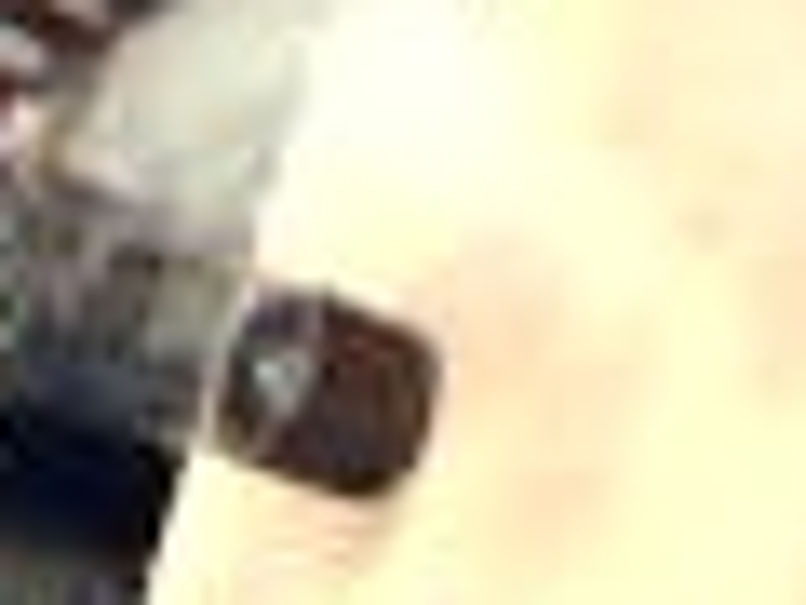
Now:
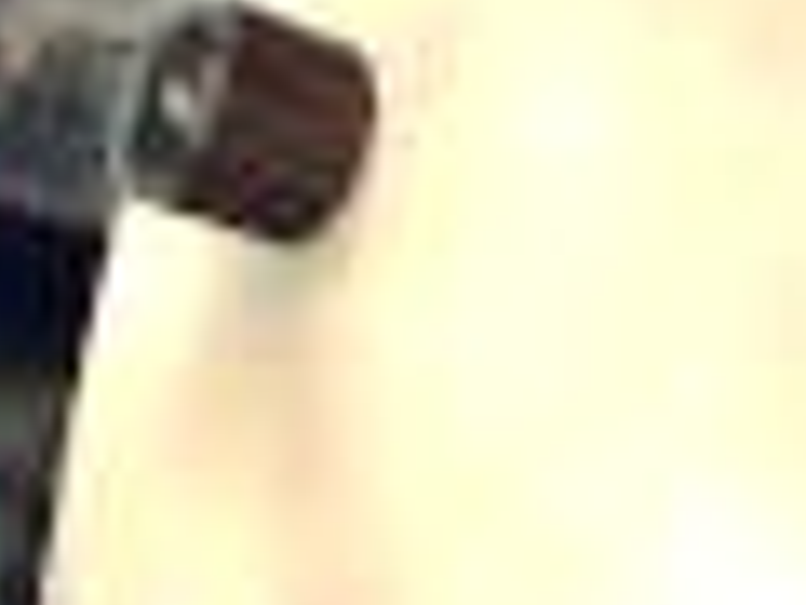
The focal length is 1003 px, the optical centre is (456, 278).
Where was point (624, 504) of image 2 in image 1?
out of view
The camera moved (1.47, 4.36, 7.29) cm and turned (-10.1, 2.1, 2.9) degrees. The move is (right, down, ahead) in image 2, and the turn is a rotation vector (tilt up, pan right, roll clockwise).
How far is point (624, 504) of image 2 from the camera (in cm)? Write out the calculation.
Same point in image 1: out of view, so can't triangulate
Depth: about 35.2 cm
